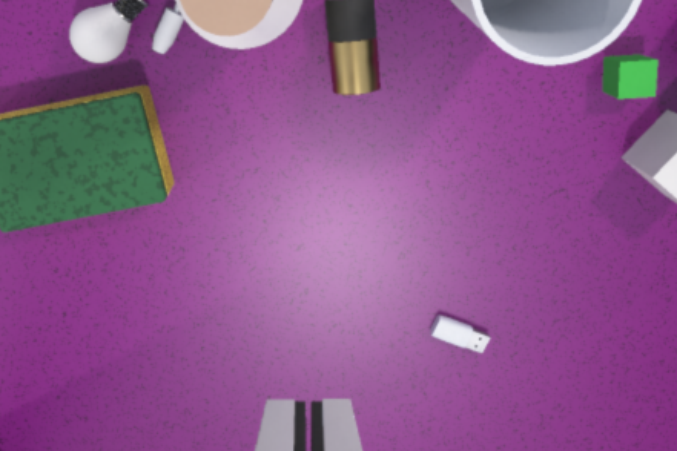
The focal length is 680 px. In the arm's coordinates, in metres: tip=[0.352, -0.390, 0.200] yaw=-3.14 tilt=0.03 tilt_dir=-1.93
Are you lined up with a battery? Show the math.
Battery: at (353, 43)
Where the gripper would land: (302, 96)
Error right in the image ≈ 0.026 m
Error up in the image ≈ 0.033 m
Image right, in the arm's axes = (cos(yaw), sin(yaw)) = (cos(-3.14), sin(-3.14)) = (-1.000, -0.002)
Image up, in the arm's axes = (-sin(yaw), cos(yaw)) = (0.002, -1.000)
Move = error right × image right + error up × image up = 0.026 × (-1.000, -0.002) + 0.033 × (0.002, -1.000) = (-0.026, -0.033) m
New position = tip + move = (0.352, -0.390) + (-0.026, -0.033) = (0.326, -0.423) m
Distance to move = √((-0.026)² + (-0.033)²) = 0.042 m
Lined up (within 0.02 m)? 0.042 ≥ 0.02, so no
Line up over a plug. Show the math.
Plug: at (168, 29)
Where the gripper would land: (302, 96)
Error right in the image ≈ -0.072 m
Error up in the image ≈ 0.039 m
Image right, in the arm's axes = (cos(yaw), sin(yaw)) = (cos(-3.14), sin(-3.14)) = (-1.000, -0.002)
Image up, in the arm's axes = (-sin(yaw), cos(yaw)) = (0.002, -1.000)
Move = error right × image right + error up × image up = -0.072 × (-1.000, -0.002) + 0.039 × (0.002, -1.000) = (0.072, -0.039) m
New position = tip + move = (0.352, -0.390) + (0.072, -0.039) = (0.424, -0.429) m
Distance to move = √(0.072² + (-0.039)²) = 0.082 m
Lined up already (within 0.02 m)? 0.082 ≥ 0.02, so no
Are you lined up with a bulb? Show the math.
Bulb: at (106, 26)
Where the gripper would land: (302, 96)
Error right in the image ≈ -0.100 m
Error up in the image ≈ 0.042 m
Image right, in the arm's axes = (cos(yaw), sin(yaw)) = (cos(-3.14), sin(-3.14)) = (-1.000, -0.002)
Image up, in the arm's axes = (-sin(yaw), cos(yaw)) = (0.002, -1.000)
Move = error right × image right + error up × image up = -0.100 × (-1.000, -0.002) + 0.042 × (0.002, -1.000) = (0.100, -0.042) m
New position = tip + move = (0.352, -0.390) + (0.100, -0.042) = (0.452, -0.432) m
Distance to move = √(0.100² + (-0.042)²) = 0.108 m
Lined up (within 0.02 m)? 0.108 ≥ 0.02, so no
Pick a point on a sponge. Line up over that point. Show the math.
Sponge: at (72, 158)
Where the gripper would land: (302, 96)
Error right in the image ≈ -0.123 m
Error up in the image ≈ -0.028 m
Image right, in the arm's axes = (cos(yaw), sin(yaw)) = (cos(-3.14), sin(-3.14)) = (-1.000, -0.002)
Image up, in the arm's axes = (-sin(yaw), cos(yaw)) = (0.002, -1.000)
Move = error right × image right + error up × image up = -0.123 × (-1.000, -0.002) + (-0.028) × (0.002, -1.000) = (0.123, 0.028) m
New position = tip + move = (0.352, -0.390) + (0.123, 0.028) = (0.475, -0.362) m
Distance to move = √(0.123² + 0.028²) = 0.126 m
Lined up already (within 0.02 m)? 0.126 ≥ 0.02, so no
